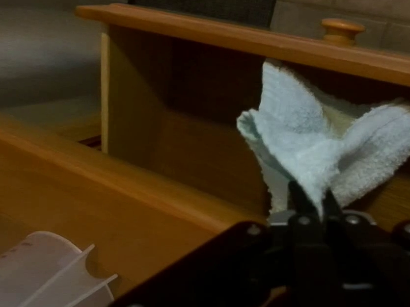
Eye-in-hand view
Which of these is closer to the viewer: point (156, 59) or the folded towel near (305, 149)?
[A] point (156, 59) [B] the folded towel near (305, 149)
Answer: B
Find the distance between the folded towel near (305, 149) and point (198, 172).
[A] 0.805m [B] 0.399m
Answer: B
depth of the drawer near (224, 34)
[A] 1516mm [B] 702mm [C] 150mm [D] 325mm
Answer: D
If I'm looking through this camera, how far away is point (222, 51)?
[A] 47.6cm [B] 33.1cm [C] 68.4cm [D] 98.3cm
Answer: A
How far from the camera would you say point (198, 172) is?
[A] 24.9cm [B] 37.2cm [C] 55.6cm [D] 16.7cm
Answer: C
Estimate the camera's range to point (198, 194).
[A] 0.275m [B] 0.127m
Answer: A
